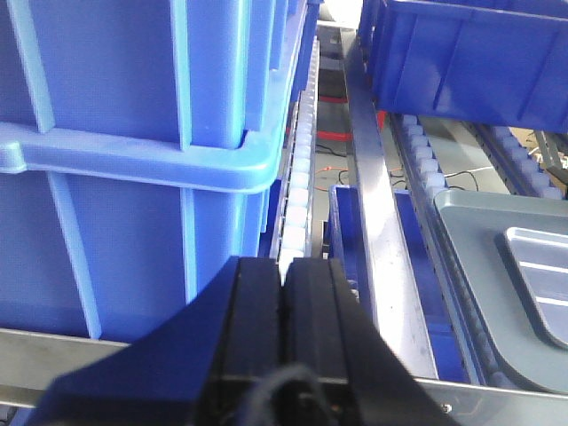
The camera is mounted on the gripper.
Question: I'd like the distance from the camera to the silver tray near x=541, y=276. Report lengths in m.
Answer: 0.40m

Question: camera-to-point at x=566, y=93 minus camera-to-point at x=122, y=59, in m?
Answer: 0.43m

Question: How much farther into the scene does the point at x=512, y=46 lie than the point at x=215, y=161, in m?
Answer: 0.40m

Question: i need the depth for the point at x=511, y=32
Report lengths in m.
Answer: 0.60m

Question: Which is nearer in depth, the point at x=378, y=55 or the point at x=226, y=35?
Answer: the point at x=226, y=35

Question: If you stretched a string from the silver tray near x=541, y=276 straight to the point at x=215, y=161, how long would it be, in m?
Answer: 0.34m

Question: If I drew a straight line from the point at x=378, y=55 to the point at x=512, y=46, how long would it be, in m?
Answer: 0.18m

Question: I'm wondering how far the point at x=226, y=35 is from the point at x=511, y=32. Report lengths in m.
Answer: 0.55m

